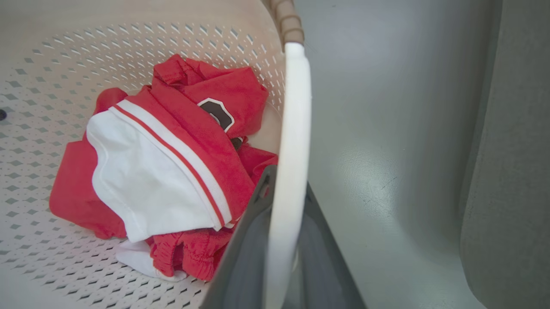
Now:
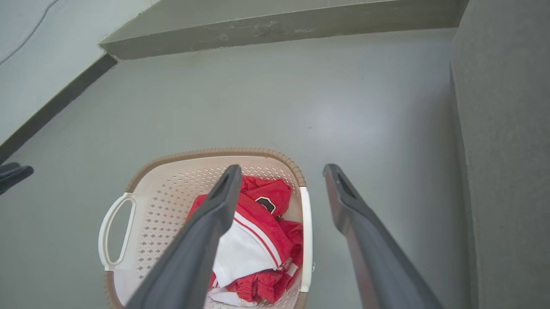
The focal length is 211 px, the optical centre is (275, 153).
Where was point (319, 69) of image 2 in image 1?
out of view
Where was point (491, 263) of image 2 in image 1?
[474, 200]
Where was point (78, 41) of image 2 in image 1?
out of view
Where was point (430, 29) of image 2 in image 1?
out of view
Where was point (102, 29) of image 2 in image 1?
out of view
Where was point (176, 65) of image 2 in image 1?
out of view
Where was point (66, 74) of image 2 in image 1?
out of view
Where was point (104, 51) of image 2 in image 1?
out of view
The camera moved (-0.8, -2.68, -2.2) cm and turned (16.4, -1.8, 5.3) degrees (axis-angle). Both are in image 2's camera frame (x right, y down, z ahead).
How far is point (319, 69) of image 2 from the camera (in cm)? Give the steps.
Match in image 1: out of view, so can't triangulate
Depth by eye: about 46.8 cm
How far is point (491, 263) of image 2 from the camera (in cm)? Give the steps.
Match in image 1: (474, 200)
Lens distortion: too large to triangulate
Depth by eye: about 18.3 cm
